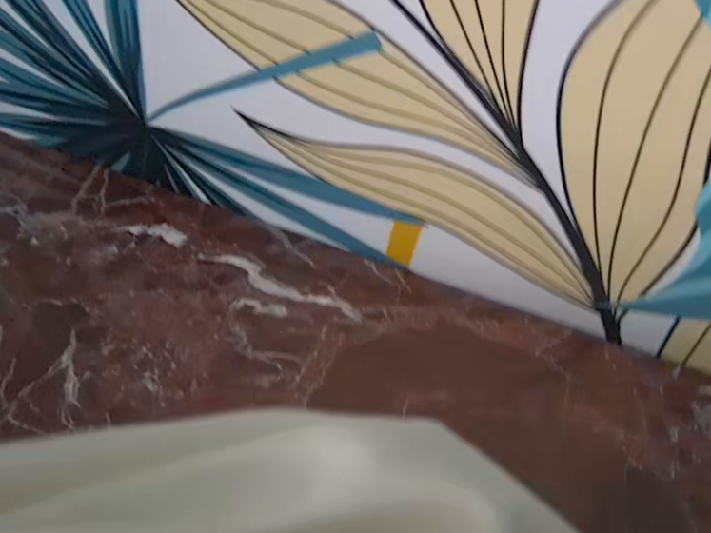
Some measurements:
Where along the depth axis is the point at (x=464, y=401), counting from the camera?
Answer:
35.2 centimeters
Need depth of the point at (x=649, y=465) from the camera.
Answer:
29.9 centimeters
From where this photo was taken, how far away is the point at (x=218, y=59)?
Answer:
42.9 centimeters
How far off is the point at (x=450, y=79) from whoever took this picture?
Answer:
33.9 centimeters
